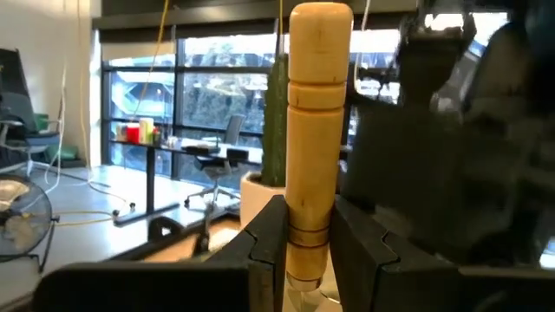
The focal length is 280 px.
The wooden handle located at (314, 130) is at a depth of 8.5 centimeters.
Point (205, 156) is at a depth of 212.3 centimeters.
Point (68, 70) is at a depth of 391.8 centimeters.
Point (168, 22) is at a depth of 369.4 centimeters.
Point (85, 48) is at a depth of 396.9 centimeters.
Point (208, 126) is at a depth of 383.2 centimeters.
